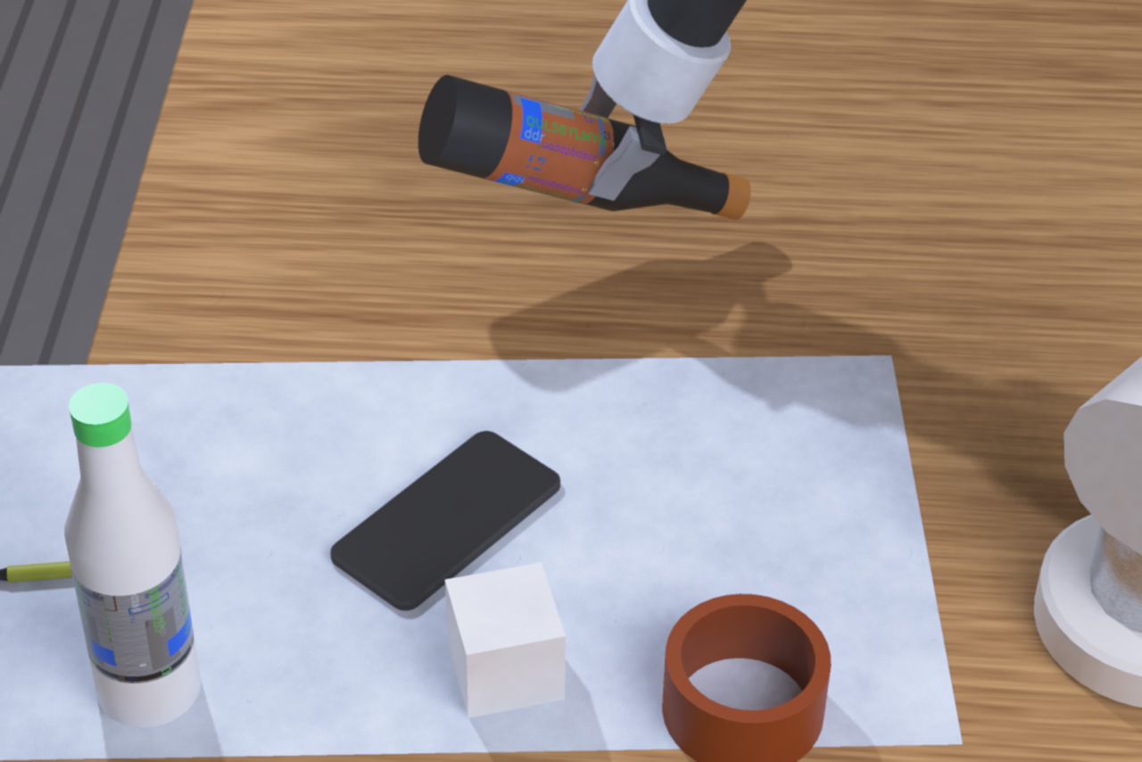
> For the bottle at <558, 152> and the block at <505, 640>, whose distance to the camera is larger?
bottle
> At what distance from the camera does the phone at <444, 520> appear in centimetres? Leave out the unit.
147
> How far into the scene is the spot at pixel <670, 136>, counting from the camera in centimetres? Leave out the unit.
176
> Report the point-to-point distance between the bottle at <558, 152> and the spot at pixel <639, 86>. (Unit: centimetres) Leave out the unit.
8
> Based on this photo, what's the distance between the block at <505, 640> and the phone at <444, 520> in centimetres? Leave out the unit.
15
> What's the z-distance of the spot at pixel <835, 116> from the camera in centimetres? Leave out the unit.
178
